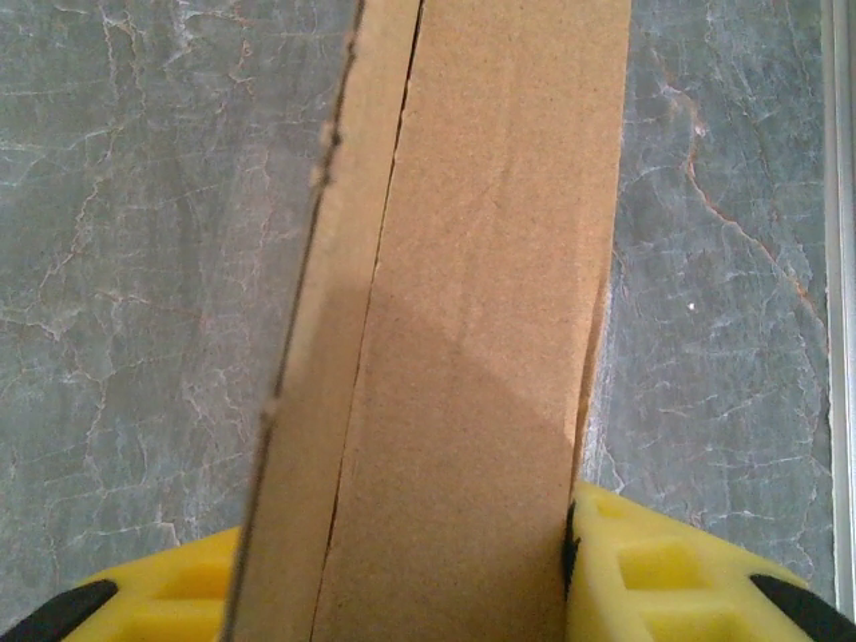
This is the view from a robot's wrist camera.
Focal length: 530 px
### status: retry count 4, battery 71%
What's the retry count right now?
The retry count is 4.

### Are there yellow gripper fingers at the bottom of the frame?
Yes, on both sides.

### How much lateral travel brings the tool tip in line with the paper box located at column 468, row 335?
right 0.6 centimeters

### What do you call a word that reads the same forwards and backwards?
A palindrome.

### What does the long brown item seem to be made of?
Corrugated cardboard.

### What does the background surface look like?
Grey, stone-like, with pale veins.

